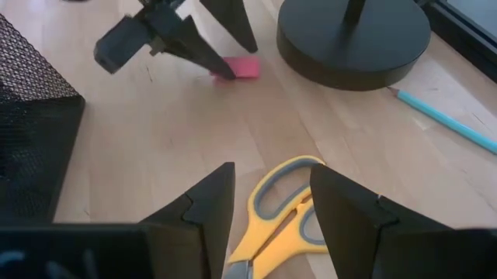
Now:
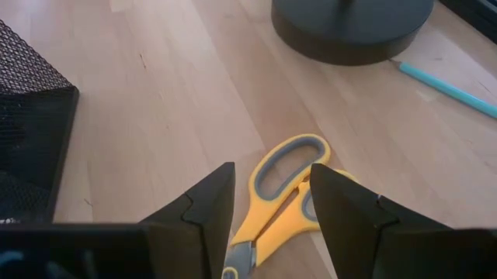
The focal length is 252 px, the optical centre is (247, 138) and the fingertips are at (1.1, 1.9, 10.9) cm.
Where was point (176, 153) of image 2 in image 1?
[177, 167]
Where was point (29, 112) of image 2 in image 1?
[35, 119]
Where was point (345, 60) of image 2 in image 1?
[346, 85]
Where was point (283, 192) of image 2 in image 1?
[281, 212]
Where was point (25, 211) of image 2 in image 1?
[25, 218]
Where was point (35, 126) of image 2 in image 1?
[40, 132]
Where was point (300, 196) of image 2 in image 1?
[299, 217]
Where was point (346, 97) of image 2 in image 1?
[345, 120]
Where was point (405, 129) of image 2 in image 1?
[401, 155]
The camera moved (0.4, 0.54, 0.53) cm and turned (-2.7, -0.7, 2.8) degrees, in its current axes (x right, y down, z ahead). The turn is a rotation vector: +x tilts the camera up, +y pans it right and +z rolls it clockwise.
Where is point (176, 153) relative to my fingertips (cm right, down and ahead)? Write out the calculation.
Match in image 1: (177, 167)
Lens distortion: small
Without the rotation = (177, 167) rotated by (2.7, 0.7, -2.8) degrees = (182, 158)
Shift in x = 182 − 176 = 6 px, too small to triangulate
Estimated depth ≈ 20.1 cm
Right of the camera = (x − centre x) × depth / focal length = (176 − 247) × 20.1 / 252 = -5.7 cm
Down from the camera = (y − centre y) × depth / focal length = (153 − 138) × 20.1 / 252 = 1.2 cm
Offset = (right, down, depth) − fingertips = (-5.7, 1.2, 20.1) − (1.1, 1.9, 10.9) = (-6.8, -0.7, 9.2) cm
Is that point where the fingertips would close? no
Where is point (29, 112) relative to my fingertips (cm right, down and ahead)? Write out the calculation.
Match in image 1: (35, 119)
Lens distortion: small
Without the rotation = (35, 119) rotated by (2.7, 0.7, -2.8) degrees = (38, 118)
Shift in x = 38 − 29 = 9 px, too small to triangulate
Estimated depth ≈ 20.8 cm
Right of the camera ≈ -18.3 cm
Down from the camera ≈ -2.1 cm
Offset = (right, down, depth) − fingertips = (-18.3, -2.1, 20.8) − (1.1, 1.9, 10.9) = (-19.4, -4.0, 9.9) cm
Is that point where the fingertips would close? no
